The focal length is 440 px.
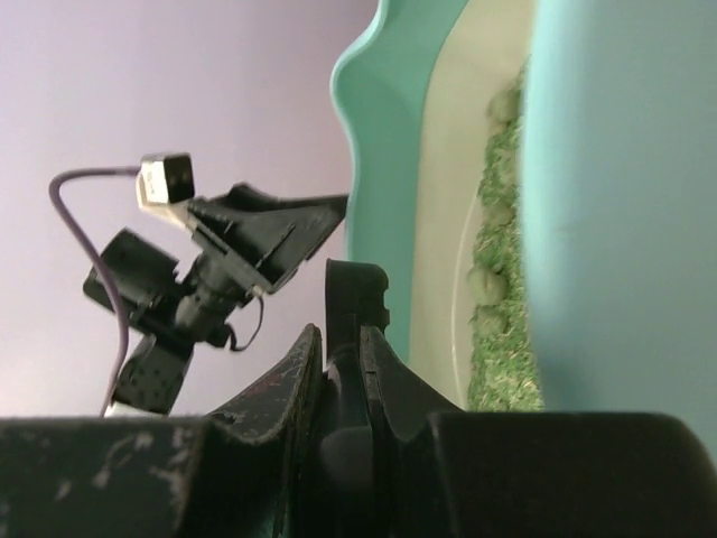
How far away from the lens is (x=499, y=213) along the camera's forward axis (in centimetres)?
38.6

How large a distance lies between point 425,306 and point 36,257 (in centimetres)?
66.6

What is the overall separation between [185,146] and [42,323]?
38.1cm

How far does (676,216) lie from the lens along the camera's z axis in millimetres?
106

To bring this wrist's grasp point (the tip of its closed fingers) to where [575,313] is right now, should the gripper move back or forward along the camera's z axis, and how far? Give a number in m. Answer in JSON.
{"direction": "back", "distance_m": 0.040}

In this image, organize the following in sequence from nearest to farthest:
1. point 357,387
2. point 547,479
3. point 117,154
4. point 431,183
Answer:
point 547,479, point 357,387, point 431,183, point 117,154

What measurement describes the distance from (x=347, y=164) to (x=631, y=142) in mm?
712

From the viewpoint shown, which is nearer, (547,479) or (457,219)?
(547,479)

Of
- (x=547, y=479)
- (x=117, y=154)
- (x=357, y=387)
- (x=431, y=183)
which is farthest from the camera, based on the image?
(x=117, y=154)

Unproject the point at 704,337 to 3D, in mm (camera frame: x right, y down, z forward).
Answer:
(85, 16, 107)

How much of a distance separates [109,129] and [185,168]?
1.448 ft

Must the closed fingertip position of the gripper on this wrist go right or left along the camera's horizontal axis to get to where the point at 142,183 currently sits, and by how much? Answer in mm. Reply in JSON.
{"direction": "left", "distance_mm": 181}

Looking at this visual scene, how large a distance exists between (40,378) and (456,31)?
81.9 cm

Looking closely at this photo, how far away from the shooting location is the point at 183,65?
723 millimetres

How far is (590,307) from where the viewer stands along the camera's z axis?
0.108m

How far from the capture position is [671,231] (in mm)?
106

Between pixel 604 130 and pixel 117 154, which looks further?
pixel 117 154

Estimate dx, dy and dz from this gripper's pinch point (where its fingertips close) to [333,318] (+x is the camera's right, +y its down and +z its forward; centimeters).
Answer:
(-0.6, -0.2, 2.8)

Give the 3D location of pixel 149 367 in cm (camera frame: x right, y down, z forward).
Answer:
(-19.5, 8.8, 40.6)

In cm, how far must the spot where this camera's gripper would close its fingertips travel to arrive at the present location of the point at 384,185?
25.9

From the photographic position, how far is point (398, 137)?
0.391 metres

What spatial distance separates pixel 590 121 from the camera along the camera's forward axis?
106 mm

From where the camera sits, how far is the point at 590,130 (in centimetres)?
10.6

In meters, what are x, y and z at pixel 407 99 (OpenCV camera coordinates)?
(0.043, -0.154, 0.389)

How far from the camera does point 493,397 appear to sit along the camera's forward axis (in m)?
0.371

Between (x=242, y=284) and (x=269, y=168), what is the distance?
1.465 ft

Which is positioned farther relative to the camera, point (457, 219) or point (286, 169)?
point (286, 169)
